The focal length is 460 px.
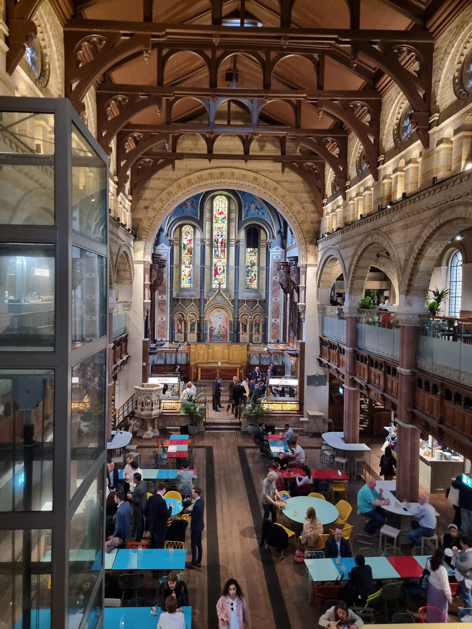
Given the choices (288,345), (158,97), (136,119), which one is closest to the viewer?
(158,97)

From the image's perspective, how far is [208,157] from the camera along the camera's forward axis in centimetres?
1522

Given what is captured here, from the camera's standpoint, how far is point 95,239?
3488mm

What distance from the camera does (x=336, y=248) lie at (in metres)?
14.8

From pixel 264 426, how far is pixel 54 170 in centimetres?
1290

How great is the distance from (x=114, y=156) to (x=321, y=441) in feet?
37.3

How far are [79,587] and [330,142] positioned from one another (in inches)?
573

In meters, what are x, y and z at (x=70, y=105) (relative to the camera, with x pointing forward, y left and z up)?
(2.82, 1.02, 1.29)

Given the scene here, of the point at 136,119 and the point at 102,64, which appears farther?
the point at 136,119

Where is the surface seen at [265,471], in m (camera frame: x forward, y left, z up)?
(12.54, -0.81, -4.29)

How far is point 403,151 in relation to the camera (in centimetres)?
1002

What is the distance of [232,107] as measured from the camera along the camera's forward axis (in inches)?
668

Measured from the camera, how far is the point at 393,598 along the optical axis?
257 inches

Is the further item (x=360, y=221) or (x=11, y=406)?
(x=360, y=221)

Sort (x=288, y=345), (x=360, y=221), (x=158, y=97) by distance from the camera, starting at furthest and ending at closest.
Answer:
(x=288, y=345)
(x=360, y=221)
(x=158, y=97)

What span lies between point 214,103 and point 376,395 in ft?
28.5

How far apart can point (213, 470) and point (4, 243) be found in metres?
10.8

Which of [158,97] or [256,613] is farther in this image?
[158,97]

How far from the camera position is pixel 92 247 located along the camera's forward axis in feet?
11.1

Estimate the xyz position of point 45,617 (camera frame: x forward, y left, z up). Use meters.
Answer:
(2.89, 1.20, -1.91)

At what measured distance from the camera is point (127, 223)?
52.4 ft

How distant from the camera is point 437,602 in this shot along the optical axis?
5777mm

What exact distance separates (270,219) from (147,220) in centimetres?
1104
